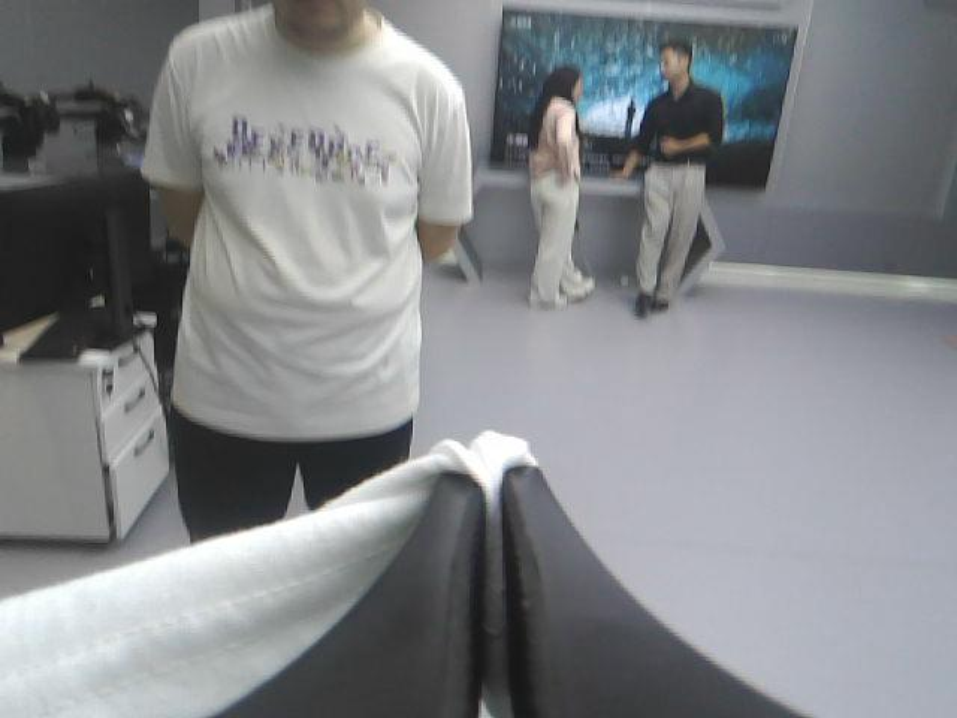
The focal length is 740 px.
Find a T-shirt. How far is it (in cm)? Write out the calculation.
Pixel: (317, 156)
Edges: (307, 53), (307, 439)
Size in pixels = 439 - 53 = 386 px
Physical size ≈ 60.2 cm
Depth = focal length * physical size / size in pixels = 740 * 60.2 / 386 = 115.4 cm
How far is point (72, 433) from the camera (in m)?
1.90
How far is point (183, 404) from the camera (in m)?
1.22
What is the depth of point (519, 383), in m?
3.48
